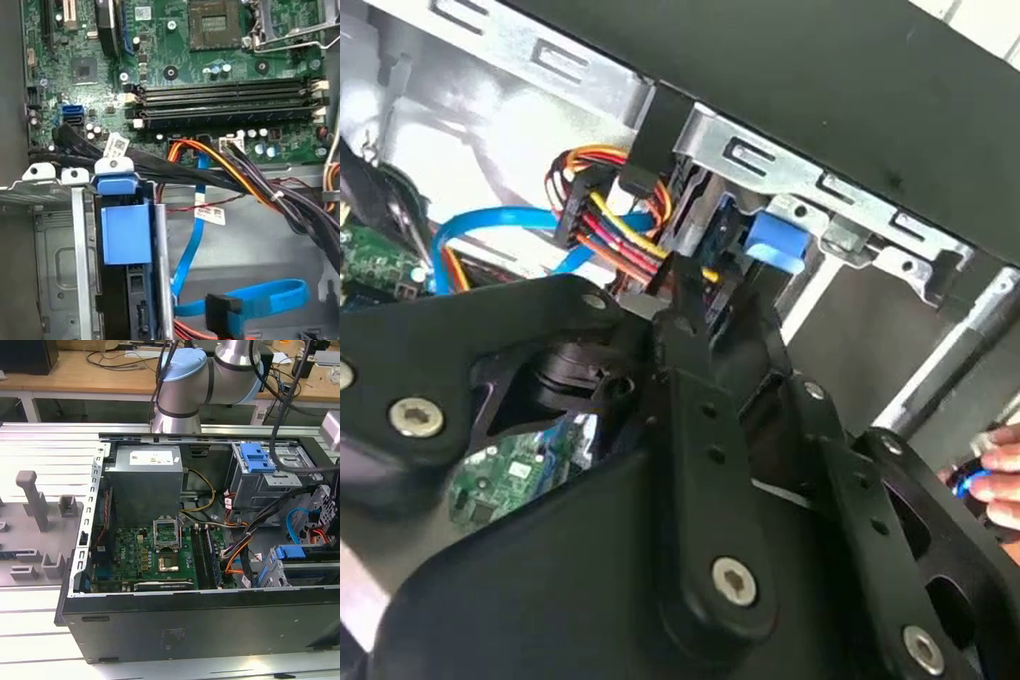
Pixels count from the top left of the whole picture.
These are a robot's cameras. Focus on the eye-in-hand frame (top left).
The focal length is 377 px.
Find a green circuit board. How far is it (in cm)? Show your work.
Location: (171, 54)
Endpoints: (27, 76), (321, 76)
Size in pixels = 321 - 27 = 294 px
True size ≈ 24.3 cm
Depth = focal length · true size / size in pixels = 377 · 24.3 / 294 = 31.2 cm
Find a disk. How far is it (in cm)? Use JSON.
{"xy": [126, 263], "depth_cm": 17.3}
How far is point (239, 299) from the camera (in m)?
0.201
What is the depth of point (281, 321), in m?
0.327
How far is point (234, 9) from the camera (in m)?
0.307
